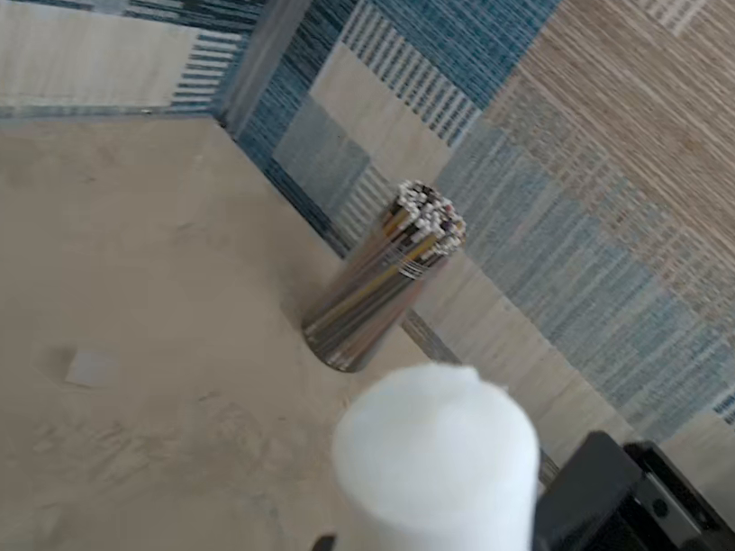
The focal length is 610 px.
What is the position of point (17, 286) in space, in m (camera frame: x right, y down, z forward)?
(-0.269, 0.005, 0.509)

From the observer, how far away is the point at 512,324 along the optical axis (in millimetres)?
750

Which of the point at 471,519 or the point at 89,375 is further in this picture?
the point at 89,375

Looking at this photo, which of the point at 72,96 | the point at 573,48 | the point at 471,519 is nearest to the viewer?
the point at 471,519

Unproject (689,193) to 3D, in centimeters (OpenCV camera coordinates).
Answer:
(34.3, -8.3, 60.5)

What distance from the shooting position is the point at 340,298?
24.43 inches

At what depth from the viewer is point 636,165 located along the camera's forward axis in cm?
62.7

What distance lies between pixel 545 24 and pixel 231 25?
403 mm

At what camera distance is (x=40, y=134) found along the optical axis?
0.638 meters

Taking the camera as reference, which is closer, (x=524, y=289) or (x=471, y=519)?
(x=471, y=519)

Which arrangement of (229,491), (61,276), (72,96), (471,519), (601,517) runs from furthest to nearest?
(72,96)
(61,276)
(229,491)
(601,517)
(471,519)

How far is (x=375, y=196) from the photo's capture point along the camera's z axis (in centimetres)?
81.5

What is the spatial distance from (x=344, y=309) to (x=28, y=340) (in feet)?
0.864

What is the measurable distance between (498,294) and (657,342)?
0.194m

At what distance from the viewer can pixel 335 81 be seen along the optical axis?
0.808m

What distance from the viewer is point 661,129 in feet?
1.984

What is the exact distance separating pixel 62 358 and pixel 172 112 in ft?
1.334

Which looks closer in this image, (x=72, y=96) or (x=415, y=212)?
(x=415, y=212)

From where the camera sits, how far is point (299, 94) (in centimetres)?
84.4

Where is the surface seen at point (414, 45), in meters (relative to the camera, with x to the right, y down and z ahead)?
(0.061, -0.271, 0.735)

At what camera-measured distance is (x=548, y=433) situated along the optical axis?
2.489 ft

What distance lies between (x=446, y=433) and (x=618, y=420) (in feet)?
2.352

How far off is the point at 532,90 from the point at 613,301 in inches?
9.69
